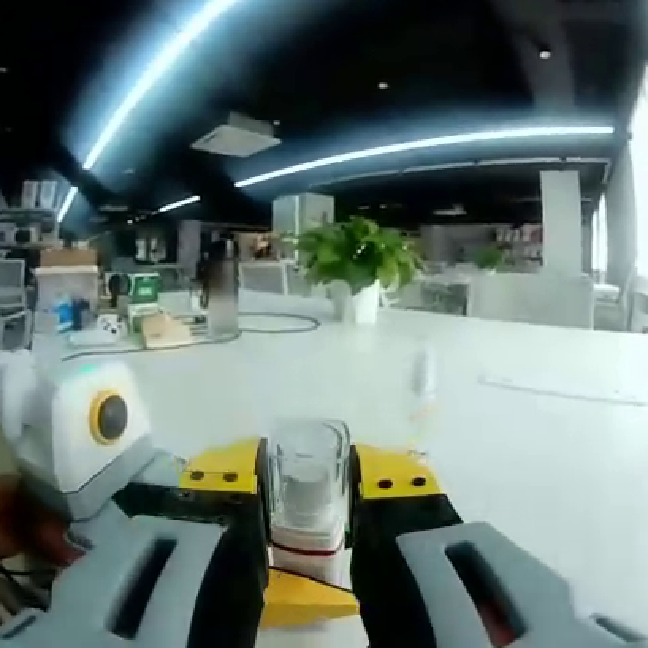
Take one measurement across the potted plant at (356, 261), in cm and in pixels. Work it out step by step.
Real size ≈ 23.4 cm
Endpoints: (330, 283), (394, 232)
Apparent size = sqrt((394 - 330)^2 + (283 - 232)^2) = 82 px
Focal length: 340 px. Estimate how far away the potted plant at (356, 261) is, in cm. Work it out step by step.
Distance = focal length * real size / apparent size = 340 * 23.4 / 82 = 97.0 cm
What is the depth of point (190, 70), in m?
2.541
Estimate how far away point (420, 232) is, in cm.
535.7
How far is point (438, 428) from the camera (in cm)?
34.6
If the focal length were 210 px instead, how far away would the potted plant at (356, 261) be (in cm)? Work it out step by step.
Distance = focal length * real size / apparent size = 210 * 23.4 / 82 = 59.9 cm
